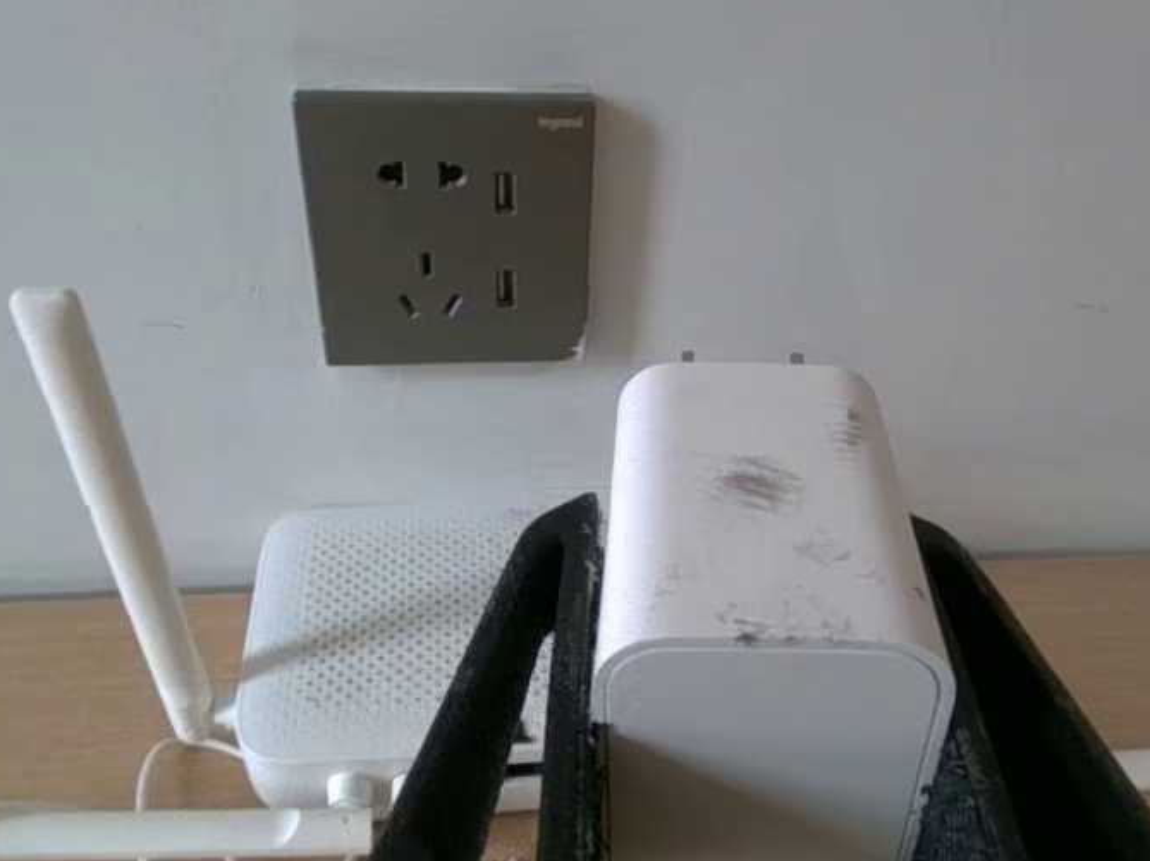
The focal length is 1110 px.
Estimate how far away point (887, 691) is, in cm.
9.3
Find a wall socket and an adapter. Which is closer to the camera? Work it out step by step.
Wall socket: pixel (446, 225), depth ≈ 33.6 cm
Adapter: pixel (764, 676), depth ≈ 9.2 cm
Comparison: 9.2 < 33.6
Closer to the camera: adapter
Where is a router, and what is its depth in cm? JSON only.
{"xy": [367, 645], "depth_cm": 36.4}
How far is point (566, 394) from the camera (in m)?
0.39
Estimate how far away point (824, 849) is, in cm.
10.5
